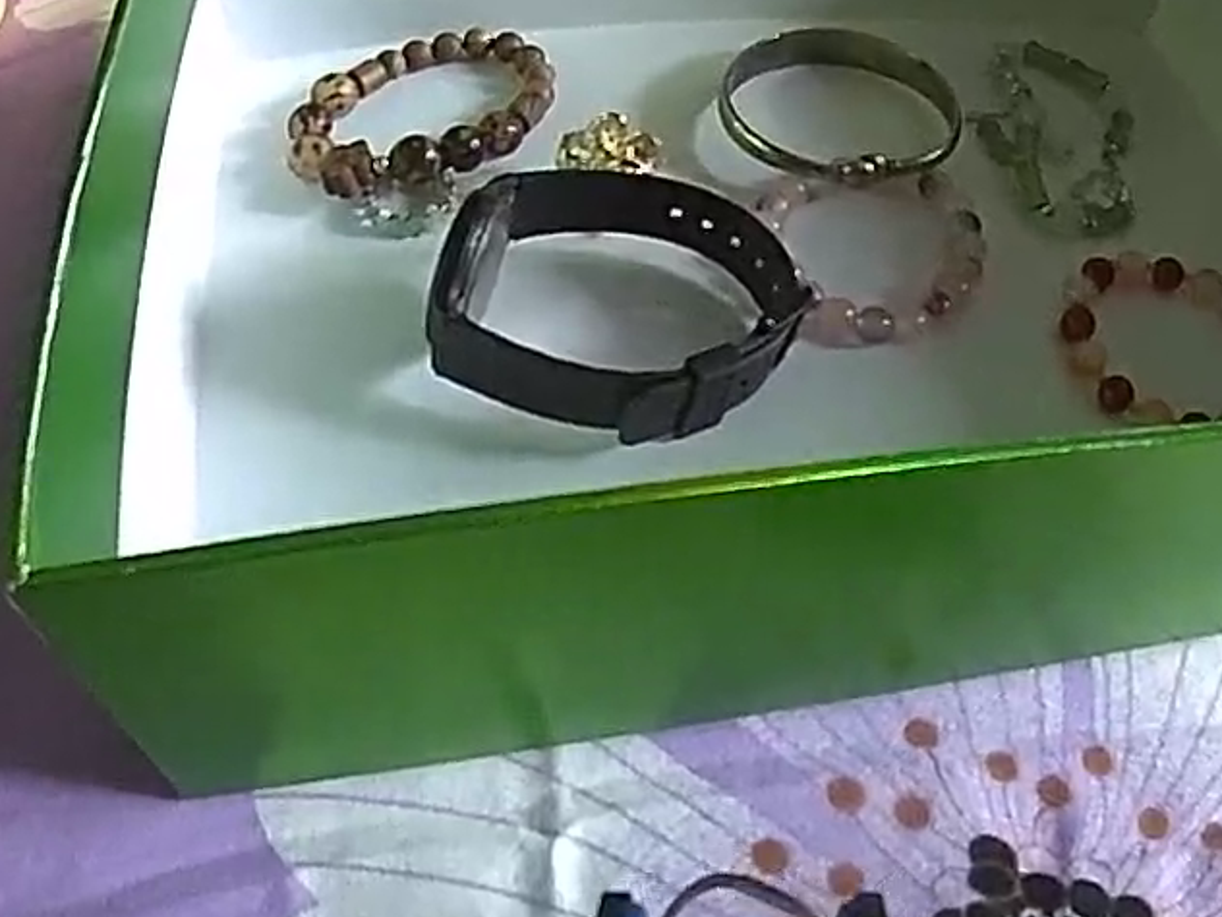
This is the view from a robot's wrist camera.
* **breadth of the black watch:** 2.6 inches
* **3D distance between the black watch located at [687, 397] and the green box located at [515, 625]:** 3.0 inches
